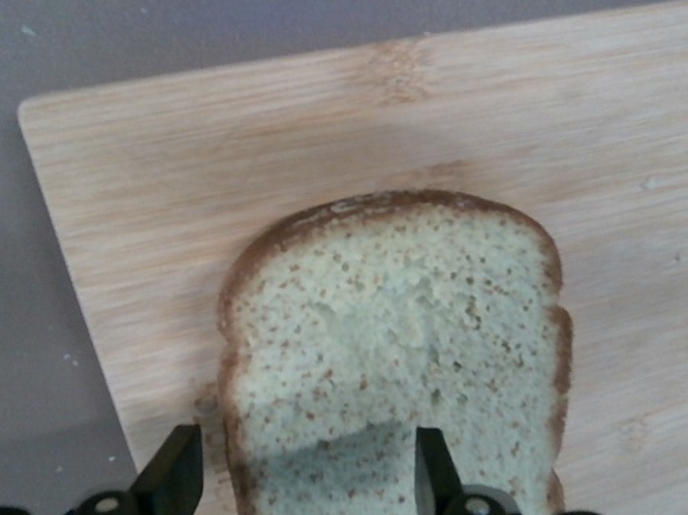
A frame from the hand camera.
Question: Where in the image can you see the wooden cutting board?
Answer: x=316, y=130

